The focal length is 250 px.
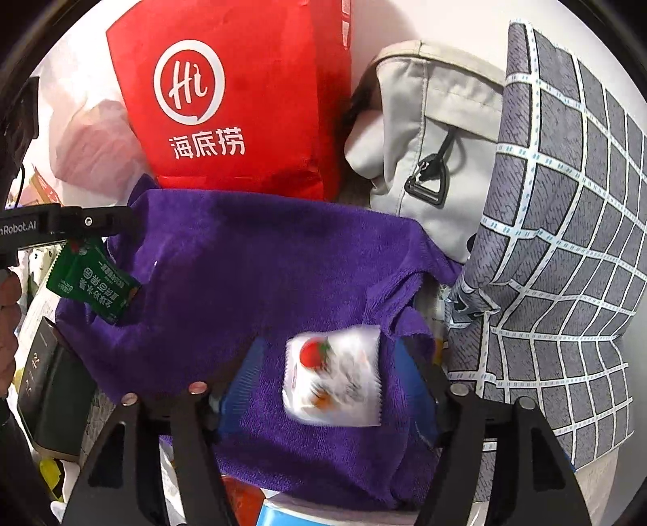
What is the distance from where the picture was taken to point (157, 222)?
0.245 m

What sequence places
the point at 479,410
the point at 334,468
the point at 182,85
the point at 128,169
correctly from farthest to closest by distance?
the point at 128,169 > the point at 182,85 > the point at 334,468 > the point at 479,410

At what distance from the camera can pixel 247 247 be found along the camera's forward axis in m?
0.224

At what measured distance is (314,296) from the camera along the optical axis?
0.193 meters

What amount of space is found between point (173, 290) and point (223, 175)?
120mm

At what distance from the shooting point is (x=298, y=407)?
139 mm

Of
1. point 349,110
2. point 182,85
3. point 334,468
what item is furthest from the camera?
point 349,110

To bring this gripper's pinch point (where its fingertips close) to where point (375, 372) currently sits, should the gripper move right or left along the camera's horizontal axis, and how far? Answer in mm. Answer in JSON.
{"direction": "right", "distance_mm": 28}

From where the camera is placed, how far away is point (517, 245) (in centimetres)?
11.0

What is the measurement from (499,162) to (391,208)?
10.8 centimetres

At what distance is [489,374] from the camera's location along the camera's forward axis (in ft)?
0.394

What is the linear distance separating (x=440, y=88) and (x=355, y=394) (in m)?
0.209

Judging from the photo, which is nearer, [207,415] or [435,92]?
[207,415]

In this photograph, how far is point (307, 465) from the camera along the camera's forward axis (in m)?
0.112

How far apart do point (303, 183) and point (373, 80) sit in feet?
0.373

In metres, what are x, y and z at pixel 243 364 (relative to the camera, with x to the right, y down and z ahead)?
(-0.033, 0.034, 0.088)

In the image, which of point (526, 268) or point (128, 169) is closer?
point (526, 268)

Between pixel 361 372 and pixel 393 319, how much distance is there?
39 mm

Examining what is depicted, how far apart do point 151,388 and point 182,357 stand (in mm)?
41

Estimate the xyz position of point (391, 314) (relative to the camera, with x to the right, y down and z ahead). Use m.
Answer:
(0.041, 0.026, 0.157)

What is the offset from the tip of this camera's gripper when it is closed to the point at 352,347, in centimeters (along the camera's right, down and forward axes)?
(1.4, 1.1, 3.2)

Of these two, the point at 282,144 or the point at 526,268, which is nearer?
the point at 526,268

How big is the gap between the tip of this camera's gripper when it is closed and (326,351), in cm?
3.3

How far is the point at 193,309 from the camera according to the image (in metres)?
0.190

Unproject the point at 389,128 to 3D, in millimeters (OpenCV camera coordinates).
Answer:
(47, -113, 165)

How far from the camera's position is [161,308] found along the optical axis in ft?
0.618

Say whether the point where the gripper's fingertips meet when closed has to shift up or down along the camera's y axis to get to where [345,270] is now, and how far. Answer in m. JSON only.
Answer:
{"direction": "up", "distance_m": 0.041}
